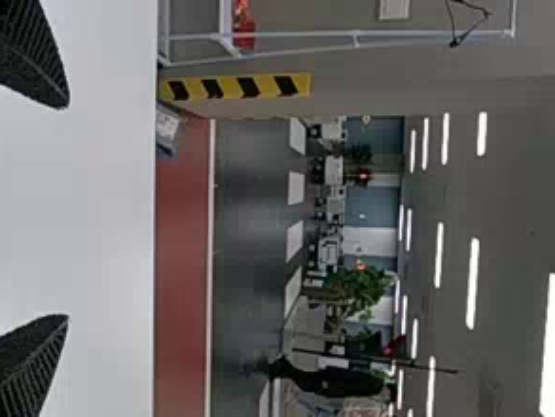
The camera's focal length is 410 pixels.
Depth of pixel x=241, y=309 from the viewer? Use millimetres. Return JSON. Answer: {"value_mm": 4210}
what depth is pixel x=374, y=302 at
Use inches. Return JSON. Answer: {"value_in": 354.5}
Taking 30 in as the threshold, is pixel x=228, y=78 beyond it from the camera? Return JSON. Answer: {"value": true}
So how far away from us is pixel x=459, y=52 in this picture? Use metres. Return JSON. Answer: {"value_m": 1.848}
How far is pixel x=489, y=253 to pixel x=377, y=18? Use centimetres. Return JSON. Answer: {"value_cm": 443.0}
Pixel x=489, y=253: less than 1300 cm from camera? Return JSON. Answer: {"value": true}
